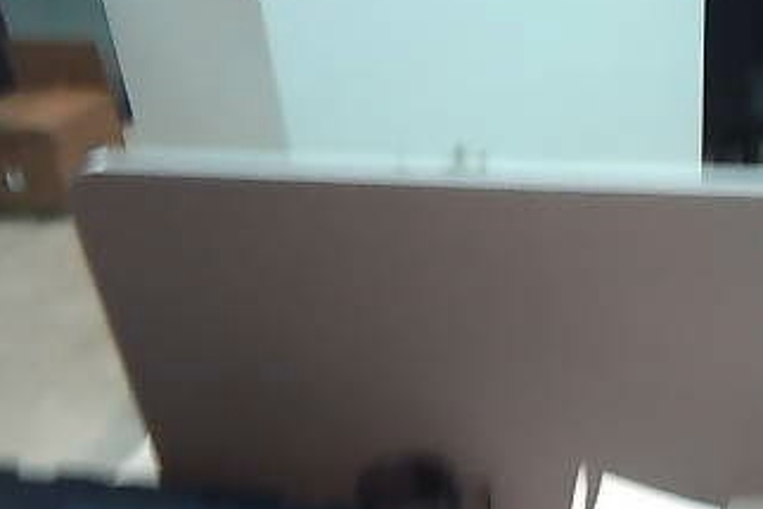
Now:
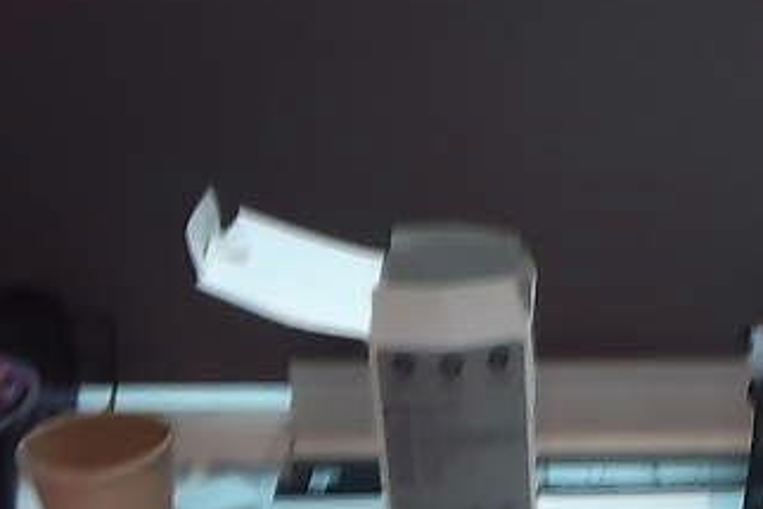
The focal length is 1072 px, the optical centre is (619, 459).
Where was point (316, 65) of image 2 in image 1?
[672, 297]
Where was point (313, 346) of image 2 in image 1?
hidden
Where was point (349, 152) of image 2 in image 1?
[695, 363]
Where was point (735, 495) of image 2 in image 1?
out of view
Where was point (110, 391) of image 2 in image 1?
out of view
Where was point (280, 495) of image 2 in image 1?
out of view
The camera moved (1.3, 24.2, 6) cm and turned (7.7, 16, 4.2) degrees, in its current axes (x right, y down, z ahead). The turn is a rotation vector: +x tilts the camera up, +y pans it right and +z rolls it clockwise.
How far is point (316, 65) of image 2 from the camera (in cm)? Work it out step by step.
Same point in image 1: (672, 297)
Lens distortion: small
Without the rotation = (672, 297) rotated by (-7.7, -16, -4.2) degrees = (362, 448)
Disparity in y = 448 - 65 = 383 px
Pixels from centre = 448 - 459 = -11 px
Depth = (focal length · move down - pixels from centre · move ahead) / disparity = (1072 · 24.2 - (-11) · 6) / 383 = (25942.4 - (-66)) / 383 = 26008.4 / 383 = 67.9 cm
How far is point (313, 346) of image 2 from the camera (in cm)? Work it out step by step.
Same point in image 1: hidden, so can't triangulate
Depth by eye ≈ 78.4 cm
